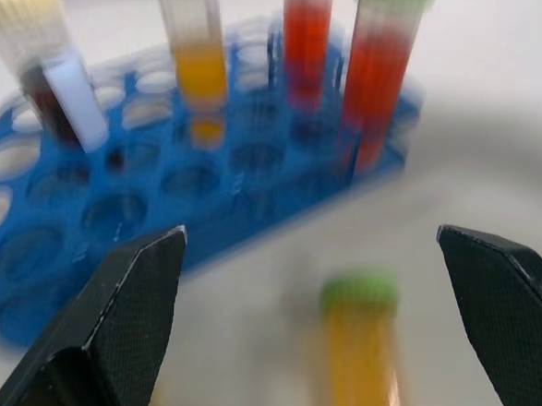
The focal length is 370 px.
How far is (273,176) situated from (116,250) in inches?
4.26

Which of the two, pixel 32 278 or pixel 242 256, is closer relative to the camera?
pixel 32 278

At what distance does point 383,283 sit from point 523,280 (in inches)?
3.39

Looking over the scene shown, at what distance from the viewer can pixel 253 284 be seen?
0.184m

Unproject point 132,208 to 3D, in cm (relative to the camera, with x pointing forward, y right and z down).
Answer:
(16.8, -6.3, 0.2)

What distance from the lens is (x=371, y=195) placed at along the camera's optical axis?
0.726 ft

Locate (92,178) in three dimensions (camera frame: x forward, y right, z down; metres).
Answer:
(0.175, -0.085, -0.012)

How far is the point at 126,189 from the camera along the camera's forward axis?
17.1 cm

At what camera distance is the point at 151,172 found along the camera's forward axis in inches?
6.93

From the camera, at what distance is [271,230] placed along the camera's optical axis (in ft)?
0.671

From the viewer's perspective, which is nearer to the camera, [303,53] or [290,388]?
[290,388]

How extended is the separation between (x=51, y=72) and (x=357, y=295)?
161 mm

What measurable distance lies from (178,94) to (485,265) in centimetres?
18.4

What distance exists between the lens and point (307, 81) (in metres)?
0.227

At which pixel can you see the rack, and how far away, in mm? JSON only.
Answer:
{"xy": [67, 251], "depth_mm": 151}

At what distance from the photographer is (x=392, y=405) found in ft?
0.430

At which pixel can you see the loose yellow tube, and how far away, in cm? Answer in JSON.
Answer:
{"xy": [361, 353], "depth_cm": 14.1}

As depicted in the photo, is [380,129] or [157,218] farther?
[380,129]

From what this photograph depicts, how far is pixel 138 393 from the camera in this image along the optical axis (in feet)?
0.221
